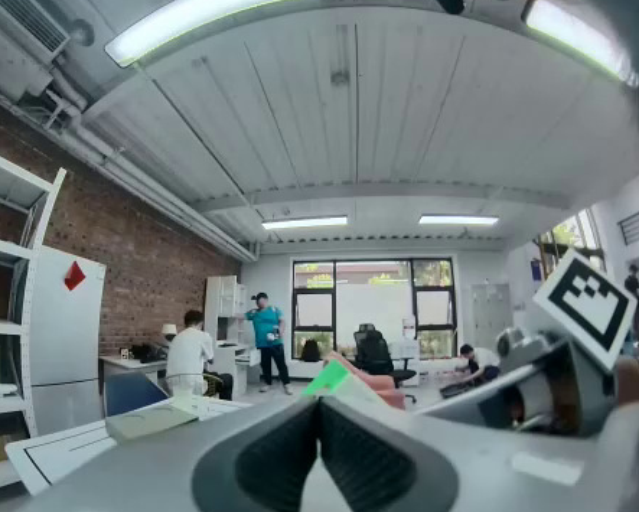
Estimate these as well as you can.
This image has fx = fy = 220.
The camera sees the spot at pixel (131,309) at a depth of 1.93 m.
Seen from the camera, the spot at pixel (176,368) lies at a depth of 1.48 m.
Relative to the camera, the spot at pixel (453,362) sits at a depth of 3.46 m.
